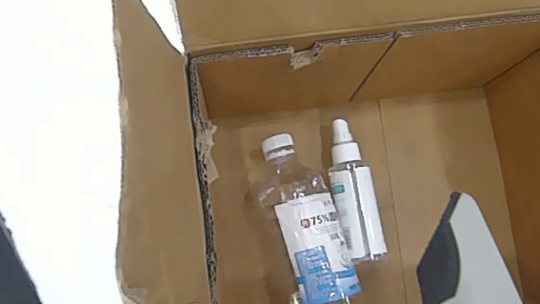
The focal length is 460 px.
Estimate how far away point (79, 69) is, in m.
0.492
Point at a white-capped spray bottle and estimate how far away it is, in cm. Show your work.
Pixel: (350, 175)
Edges: (337, 118), (367, 259)
Apparent size = √((367 − 337)² + (259 − 118)²) = 144 px
Physical size ≈ 13.7 cm
Distance = focal length × physical size ÷ apparent size = 460 × 13.7 ÷ 144 = 43.8 cm
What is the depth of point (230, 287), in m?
0.448
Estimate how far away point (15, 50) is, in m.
0.498
